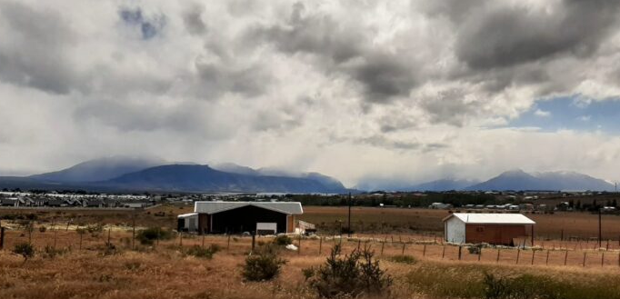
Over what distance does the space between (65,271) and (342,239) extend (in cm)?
3877

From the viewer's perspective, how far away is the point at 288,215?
70.7m

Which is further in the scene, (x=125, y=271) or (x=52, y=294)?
(x=125, y=271)

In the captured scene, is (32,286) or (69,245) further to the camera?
(69,245)

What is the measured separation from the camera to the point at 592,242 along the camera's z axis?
67.5m

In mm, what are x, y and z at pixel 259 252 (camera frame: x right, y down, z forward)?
(-3114, 6408, 31855)

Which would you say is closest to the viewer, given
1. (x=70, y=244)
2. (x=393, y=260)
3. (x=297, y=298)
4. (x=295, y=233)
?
(x=297, y=298)

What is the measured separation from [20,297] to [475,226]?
56527 mm

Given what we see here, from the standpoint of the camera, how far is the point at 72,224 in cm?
7448

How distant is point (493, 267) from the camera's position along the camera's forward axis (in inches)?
884

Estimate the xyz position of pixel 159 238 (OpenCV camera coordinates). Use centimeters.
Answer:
(-1306, 778, 4506)

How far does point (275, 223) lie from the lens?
69769 millimetres

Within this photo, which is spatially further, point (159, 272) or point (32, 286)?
point (159, 272)

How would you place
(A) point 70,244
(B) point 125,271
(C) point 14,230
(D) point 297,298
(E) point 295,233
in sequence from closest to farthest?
(D) point 297,298 < (B) point 125,271 < (A) point 70,244 < (C) point 14,230 < (E) point 295,233

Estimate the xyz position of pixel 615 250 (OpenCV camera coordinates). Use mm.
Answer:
(33389, 11072, 53794)

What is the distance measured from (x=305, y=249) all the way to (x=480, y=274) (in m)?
21.7

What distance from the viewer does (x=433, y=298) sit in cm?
1380

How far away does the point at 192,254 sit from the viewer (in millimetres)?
27550

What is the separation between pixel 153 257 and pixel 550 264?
2620cm

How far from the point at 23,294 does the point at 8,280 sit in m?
2.93

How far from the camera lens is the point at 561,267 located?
26613 millimetres

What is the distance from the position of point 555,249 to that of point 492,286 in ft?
145

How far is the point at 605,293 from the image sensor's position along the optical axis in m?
16.3
